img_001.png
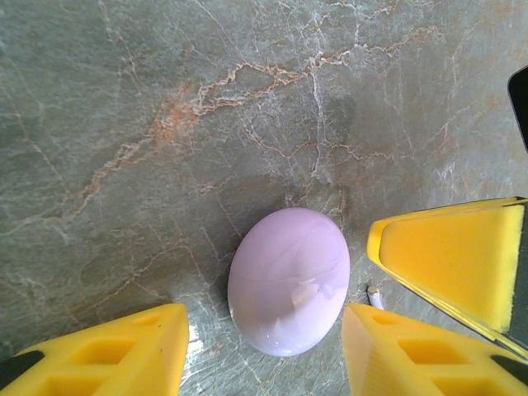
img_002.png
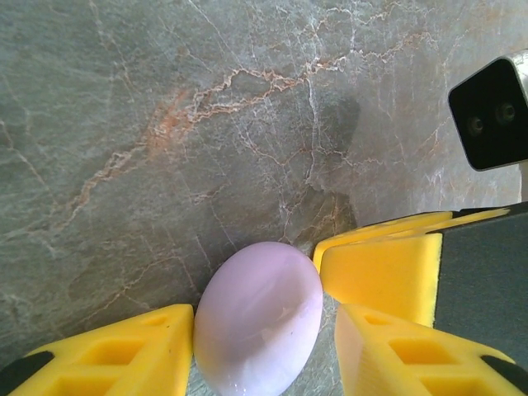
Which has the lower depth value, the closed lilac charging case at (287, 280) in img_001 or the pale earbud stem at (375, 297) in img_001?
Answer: The closed lilac charging case
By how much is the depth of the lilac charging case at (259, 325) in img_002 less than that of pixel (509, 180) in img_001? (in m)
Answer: 0.263 m
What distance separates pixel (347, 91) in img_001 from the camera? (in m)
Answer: Approx. 0.140 m
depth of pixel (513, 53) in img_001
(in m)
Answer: Approx. 0.309 m
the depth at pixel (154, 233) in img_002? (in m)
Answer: Approx. 0.086 m
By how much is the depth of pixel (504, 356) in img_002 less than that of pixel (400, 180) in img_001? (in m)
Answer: 0.118 m
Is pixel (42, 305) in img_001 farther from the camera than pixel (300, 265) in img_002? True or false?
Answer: False
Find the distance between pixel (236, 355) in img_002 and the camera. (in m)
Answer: Approx. 0.084 m
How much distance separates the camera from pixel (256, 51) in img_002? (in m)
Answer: Approx. 0.103 m
